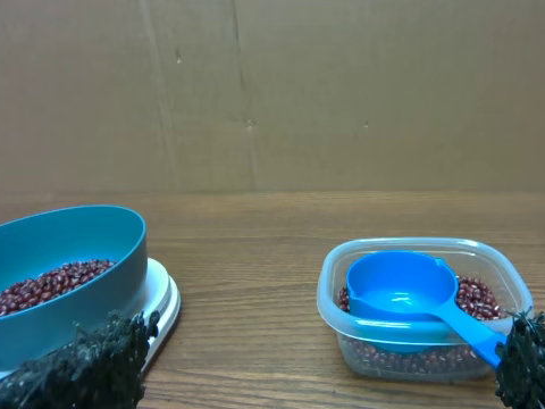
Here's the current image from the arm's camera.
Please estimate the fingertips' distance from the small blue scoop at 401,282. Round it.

25 centimeters

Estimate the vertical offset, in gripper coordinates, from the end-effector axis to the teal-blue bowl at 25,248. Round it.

Down: 11 centimeters

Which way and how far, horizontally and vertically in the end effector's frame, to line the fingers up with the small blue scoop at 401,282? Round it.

Right: 6 centimeters and down: 13 centimeters

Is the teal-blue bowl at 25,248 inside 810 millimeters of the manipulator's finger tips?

Yes

